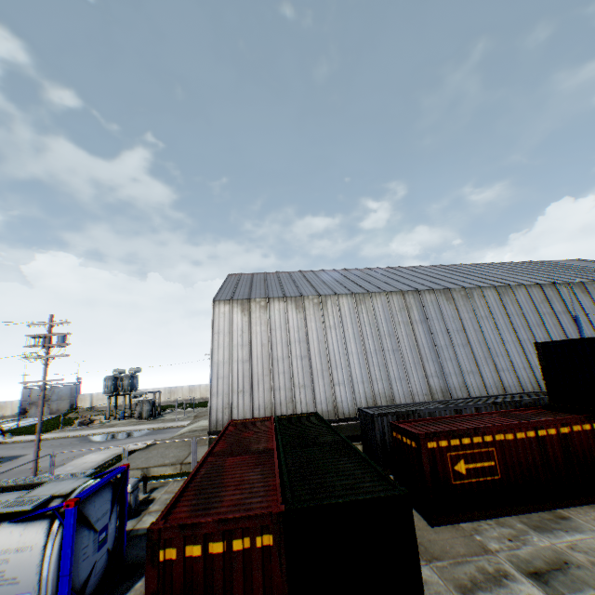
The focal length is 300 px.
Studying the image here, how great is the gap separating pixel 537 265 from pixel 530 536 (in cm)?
3774

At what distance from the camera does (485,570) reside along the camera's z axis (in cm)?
806

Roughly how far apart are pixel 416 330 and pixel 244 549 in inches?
842

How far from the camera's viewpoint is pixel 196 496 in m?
7.12

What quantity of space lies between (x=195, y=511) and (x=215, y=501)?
56 centimetres

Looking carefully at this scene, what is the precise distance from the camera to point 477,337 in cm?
2420

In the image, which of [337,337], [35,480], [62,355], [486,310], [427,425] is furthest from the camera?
[486,310]

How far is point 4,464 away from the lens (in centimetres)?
2433

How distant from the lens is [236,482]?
7809 mm

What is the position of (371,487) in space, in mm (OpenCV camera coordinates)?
(1721, 4426, 6926)

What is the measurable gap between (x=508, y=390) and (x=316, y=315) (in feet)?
50.7

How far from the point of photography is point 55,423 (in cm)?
4528

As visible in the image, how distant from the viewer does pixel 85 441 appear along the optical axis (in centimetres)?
3144

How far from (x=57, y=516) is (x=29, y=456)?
27.8m

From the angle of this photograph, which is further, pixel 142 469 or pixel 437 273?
pixel 437 273

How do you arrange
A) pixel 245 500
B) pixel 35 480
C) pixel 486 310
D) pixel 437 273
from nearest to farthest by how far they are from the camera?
pixel 245 500 < pixel 35 480 < pixel 486 310 < pixel 437 273

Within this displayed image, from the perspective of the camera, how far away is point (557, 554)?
846 centimetres

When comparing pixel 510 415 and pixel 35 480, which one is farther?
pixel 510 415

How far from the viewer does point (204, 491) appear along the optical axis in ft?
24.3

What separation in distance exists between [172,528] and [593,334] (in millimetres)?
33693

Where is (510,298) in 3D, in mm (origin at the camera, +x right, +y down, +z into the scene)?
(18737, 122, 26125)

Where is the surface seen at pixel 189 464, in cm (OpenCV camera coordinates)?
(-669, 1031, 1838)

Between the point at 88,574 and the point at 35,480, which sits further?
the point at 35,480
